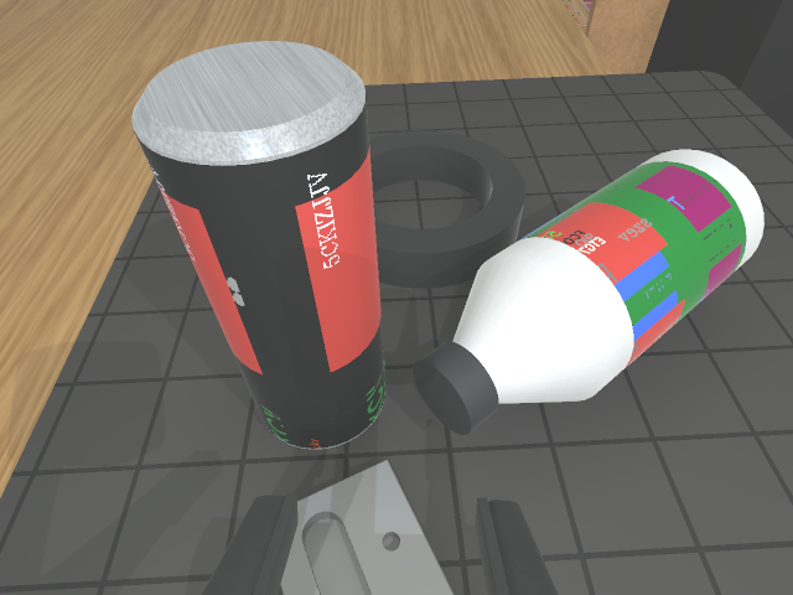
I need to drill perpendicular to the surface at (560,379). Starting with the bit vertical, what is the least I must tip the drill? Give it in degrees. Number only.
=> 78
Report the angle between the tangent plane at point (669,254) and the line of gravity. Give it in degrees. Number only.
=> 53
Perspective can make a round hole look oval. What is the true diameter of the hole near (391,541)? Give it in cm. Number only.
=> 0.6
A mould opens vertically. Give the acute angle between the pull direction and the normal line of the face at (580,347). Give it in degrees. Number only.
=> 58
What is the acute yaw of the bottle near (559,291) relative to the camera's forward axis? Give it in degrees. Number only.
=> 53
